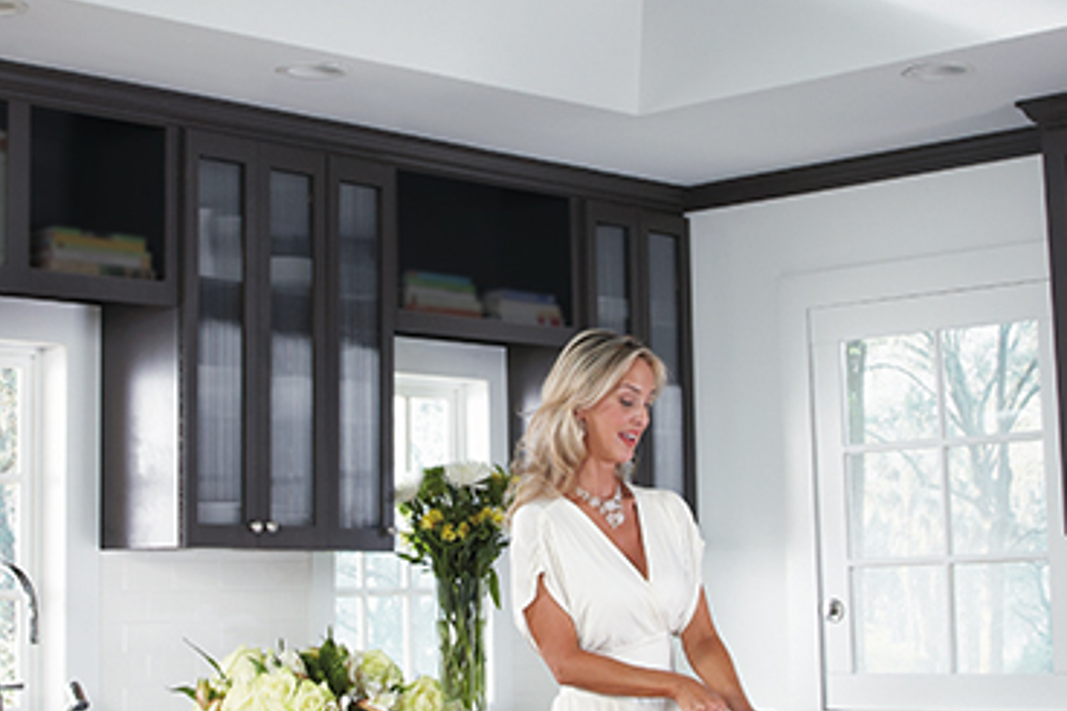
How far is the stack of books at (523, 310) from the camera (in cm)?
618.4
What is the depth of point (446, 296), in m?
5.945
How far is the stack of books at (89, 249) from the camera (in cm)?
508.6
